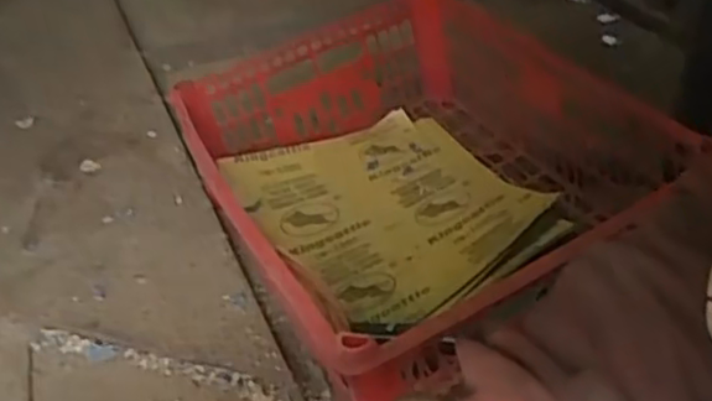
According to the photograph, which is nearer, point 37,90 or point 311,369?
point 311,369

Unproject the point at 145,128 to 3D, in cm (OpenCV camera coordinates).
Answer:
(-24.4, -8.4, 95.5)

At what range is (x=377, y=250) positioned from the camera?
761 mm

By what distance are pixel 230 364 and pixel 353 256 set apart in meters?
0.160

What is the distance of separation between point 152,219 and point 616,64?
0.838m

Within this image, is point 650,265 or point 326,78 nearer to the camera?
point 650,265

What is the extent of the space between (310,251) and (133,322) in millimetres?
172

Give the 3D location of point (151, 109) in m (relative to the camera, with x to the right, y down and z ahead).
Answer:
(-0.247, -0.110, 0.999)

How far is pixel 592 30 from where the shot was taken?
1.372 m

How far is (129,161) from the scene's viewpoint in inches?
35.04

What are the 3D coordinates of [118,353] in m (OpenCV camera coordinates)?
(-0.196, 0.126, 0.679)

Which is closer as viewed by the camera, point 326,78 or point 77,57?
point 326,78

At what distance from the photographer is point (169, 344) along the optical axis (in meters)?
0.681

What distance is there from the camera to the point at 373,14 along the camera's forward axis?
942 millimetres

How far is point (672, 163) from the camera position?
612 millimetres

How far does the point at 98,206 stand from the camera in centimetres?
82.1

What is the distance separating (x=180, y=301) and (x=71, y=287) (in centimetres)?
10.0

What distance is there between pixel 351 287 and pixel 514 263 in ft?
0.485

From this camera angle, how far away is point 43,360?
67.4cm

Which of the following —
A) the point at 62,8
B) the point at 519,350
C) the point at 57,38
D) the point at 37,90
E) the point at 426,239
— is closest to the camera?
the point at 519,350

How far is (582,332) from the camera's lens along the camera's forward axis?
30.8 centimetres

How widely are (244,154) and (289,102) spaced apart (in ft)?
0.243

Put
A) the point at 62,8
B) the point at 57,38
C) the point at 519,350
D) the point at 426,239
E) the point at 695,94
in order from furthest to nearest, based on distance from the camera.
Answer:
the point at 62,8, the point at 57,38, the point at 426,239, the point at 695,94, the point at 519,350
